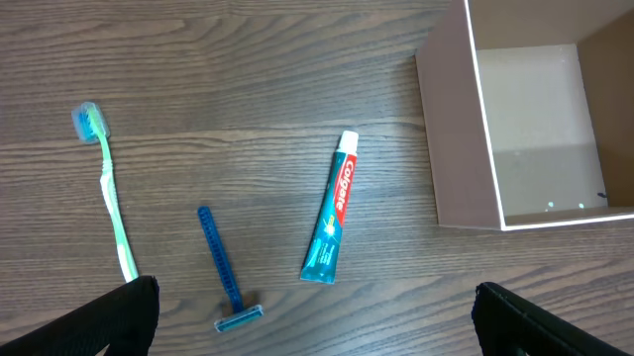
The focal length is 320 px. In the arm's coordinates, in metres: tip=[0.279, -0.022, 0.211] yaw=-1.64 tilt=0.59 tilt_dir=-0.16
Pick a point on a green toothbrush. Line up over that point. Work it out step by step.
Green toothbrush: pixel (89, 122)
Where the gripper would land: (303, 244)
Gap right in the picture ~ -0.204 m
Gap up in the picture ~ 0.113 m
Picture right, in the arm's axes = (cos(yaw), sin(yaw)) = (cos(-1.64), sin(-1.64)) = (-0.069, -0.998)
Picture up, in the arm's axes = (-sin(yaw), cos(yaw)) = (0.998, -0.069)
Move = gap right * picture right + gap up * picture up = -0.204 * (-0.069, -0.998) + 0.113 * (0.998, -0.069) = (0.127, 0.196) m
Target = tip + move = (0.279, -0.022) + (0.127, 0.196) = (0.406, 0.174) m
Length of the move = sqrt(0.127**2 + 0.196**2) = 0.234 m
Lined up before the move (within 0.02 m)? 0.234 >= 0.02, so no
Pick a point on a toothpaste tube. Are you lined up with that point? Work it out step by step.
Toothpaste tube: pixel (320, 263)
Where the gripper would land: (303, 244)
Gap right in the picture ~ 0.016 m
Gap up in the picture ~ -0.017 m
Picture right, in the arm's axes = (cos(yaw), sin(yaw)) = (cos(-1.64), sin(-1.64)) = (-0.069, -0.998)
Picture up, in the arm's axes = (-sin(yaw), cos(yaw)) = (0.998, -0.069)
Move = gap right * picture right + gap up * picture up = 0.016 * (-0.069, -0.998) + (-0.017) * (0.998, -0.069) = (-0.018, -0.015) m
Target = tip + move = (0.279, -0.022) + (-0.018, -0.015) = (0.261, -0.037) m
Length of the move = sqrt((-0.018)**2 + (-0.015)**2) = 0.023 m
Lined up (within 0.02 m)? 0.023 >= 0.02, so no
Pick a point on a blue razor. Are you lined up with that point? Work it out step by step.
Blue razor: pixel (245, 315)
Where the gripper would land: (303, 244)
Gap right in the picture ~ -0.051 m
Gap up in the picture ~ -0.063 m
Picture right, in the arm's axes = (cos(yaw), sin(yaw)) = (cos(-1.64), sin(-1.64)) = (-0.069, -0.998)
Picture up, in the arm's axes = (-sin(yaw), cos(yaw)) = (0.998, -0.069)
Move = gap right * picture right + gap up * picture up = -0.051 * (-0.069, -0.998) + (-0.063) * (0.998, -0.069) = (-0.059, 0.055) m
Target = tip + move = (0.279, -0.022) + (-0.059, 0.055) = (0.220, 0.033) m
Length of the move = sqrt((-0.059)**2 + 0.055**2) = 0.081 m
Lined up (within 0.02 m)? 0.081 >= 0.02, so no
